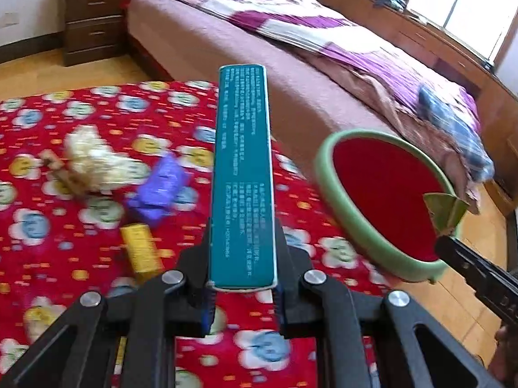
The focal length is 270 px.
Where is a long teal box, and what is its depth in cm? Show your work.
Pixel: (244, 173)
Edges: (212, 178), (272, 178)
Apparent span = 272 - 212 = 60 px
Physical span ~ 1.9 cm
Depth = focal length * physical span / apparent span = 270 * 1.9 / 60 = 8.6 cm
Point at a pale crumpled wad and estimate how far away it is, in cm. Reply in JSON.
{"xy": [91, 159], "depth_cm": 20.4}
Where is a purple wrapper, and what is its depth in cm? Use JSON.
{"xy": [160, 193], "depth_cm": 22.2}
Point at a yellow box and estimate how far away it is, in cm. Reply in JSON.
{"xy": [142, 251], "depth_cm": 17.5}
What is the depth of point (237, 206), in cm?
8.2
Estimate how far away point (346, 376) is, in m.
0.041
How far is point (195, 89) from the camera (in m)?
0.402
